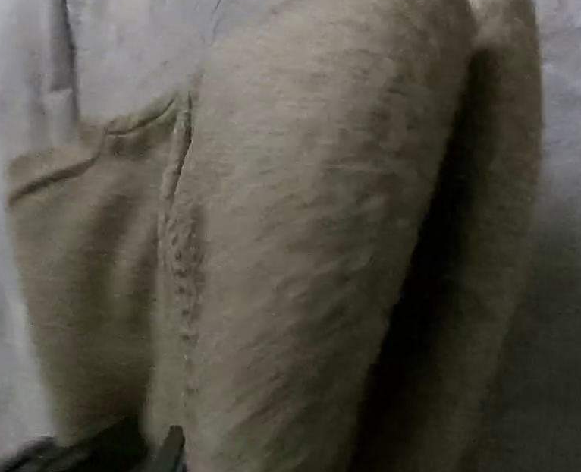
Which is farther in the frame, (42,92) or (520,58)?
(42,92)

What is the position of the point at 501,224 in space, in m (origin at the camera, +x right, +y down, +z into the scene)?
(0.032, -0.003, 0.066)

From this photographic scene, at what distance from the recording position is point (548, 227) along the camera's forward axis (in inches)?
4.14

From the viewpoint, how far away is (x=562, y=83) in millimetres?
104

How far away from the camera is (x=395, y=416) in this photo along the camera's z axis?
2.67 inches

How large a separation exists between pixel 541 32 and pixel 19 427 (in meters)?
0.54

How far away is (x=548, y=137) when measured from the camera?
106mm

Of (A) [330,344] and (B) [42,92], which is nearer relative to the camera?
(A) [330,344]

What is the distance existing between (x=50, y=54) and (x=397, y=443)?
0.38m

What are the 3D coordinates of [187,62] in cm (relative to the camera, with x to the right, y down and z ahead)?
(-4.8, -8.7, 21.7)

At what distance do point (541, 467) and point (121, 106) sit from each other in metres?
0.27

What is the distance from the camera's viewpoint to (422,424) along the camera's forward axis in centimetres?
6.6

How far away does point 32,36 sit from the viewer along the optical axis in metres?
0.35

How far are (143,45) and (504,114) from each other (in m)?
0.23

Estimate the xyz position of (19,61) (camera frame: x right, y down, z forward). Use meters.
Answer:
(-0.241, -0.173, 0.361)

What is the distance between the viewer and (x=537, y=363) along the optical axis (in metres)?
0.10

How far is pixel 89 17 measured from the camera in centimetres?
30.6

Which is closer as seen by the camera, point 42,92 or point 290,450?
point 290,450

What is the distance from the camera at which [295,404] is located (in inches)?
2.20

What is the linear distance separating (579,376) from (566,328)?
13 millimetres

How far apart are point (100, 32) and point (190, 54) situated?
122mm
